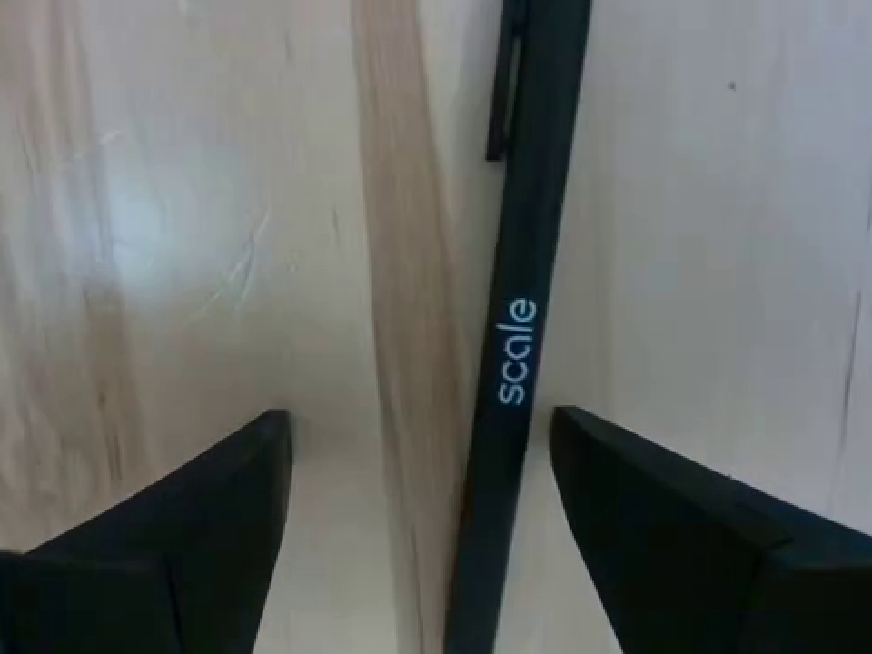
How far away from the fingertips is the black pen?
5.5 centimetres
